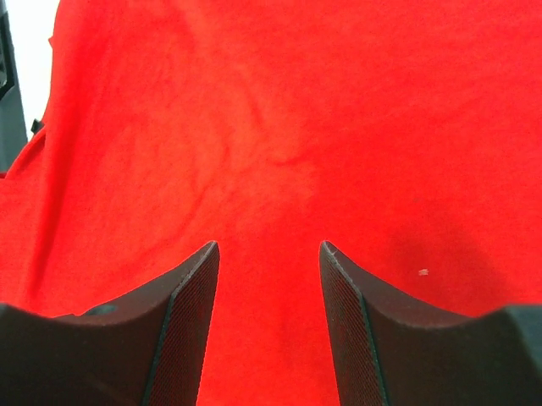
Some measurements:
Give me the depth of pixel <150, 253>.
Roughly 283 millimetres.
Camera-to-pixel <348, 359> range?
Roughly 91 millimetres.
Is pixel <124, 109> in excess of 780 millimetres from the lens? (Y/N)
N.
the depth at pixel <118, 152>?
Roughly 315 millimetres.
